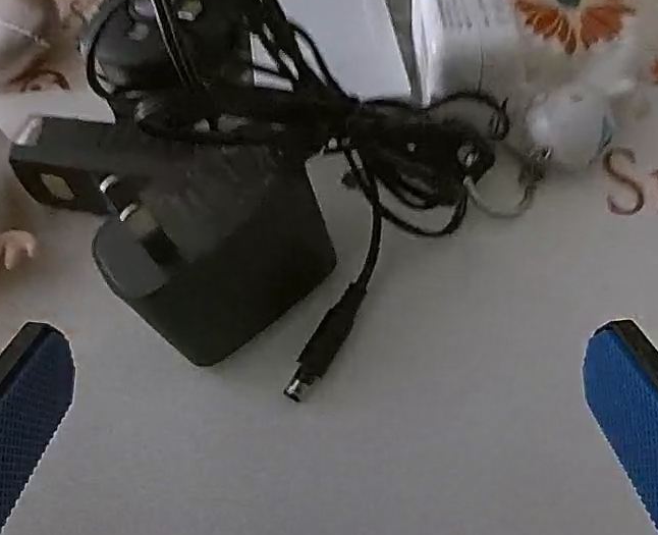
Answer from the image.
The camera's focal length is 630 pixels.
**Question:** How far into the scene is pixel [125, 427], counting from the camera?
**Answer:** 16.9 centimeters

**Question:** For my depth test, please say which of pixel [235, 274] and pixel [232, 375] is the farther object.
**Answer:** Pixel [232, 375]

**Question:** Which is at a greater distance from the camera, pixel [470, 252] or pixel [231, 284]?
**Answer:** Pixel [470, 252]

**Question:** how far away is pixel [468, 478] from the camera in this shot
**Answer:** 15.6 centimeters

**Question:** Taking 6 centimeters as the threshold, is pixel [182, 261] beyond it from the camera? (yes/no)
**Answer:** Yes

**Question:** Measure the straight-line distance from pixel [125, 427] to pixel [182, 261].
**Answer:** 6.4 centimeters

